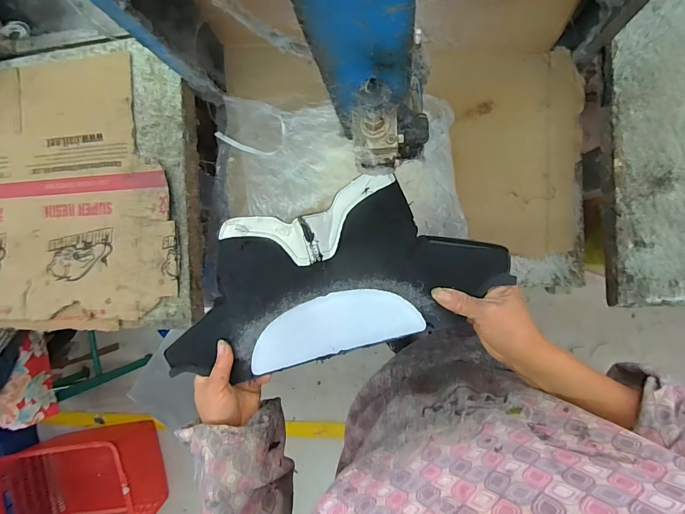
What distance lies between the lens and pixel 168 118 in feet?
2.018

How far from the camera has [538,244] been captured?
61.7 centimetres

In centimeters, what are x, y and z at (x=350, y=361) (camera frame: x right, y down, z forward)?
(3.0, 38.8, 130.3)

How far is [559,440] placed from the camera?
0.265m

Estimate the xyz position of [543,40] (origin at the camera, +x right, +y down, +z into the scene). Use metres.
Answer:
(0.331, -0.357, 0.584)

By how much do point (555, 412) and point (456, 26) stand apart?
0.564 meters

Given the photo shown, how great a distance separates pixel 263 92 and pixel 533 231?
57.5cm

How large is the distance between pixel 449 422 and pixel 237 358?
0.756 ft

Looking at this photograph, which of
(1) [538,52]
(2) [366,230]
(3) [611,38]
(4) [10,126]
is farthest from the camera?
(4) [10,126]

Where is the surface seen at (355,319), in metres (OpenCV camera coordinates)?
(0.014, 0.071, 0.395)

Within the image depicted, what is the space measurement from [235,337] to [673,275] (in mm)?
625

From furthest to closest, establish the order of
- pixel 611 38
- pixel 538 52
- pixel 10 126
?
pixel 10 126
pixel 538 52
pixel 611 38

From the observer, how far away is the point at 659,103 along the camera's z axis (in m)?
0.518

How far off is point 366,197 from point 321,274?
10.4cm

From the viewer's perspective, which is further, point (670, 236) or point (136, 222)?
point (136, 222)

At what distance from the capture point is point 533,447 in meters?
0.254

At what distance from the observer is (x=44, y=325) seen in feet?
2.198

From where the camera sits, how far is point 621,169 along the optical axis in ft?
1.736

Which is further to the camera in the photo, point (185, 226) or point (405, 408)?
point (185, 226)

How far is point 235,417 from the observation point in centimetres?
37.6

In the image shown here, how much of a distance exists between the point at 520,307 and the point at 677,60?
1.617 feet

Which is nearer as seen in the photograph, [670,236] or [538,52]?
[670,236]

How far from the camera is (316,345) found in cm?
40.0
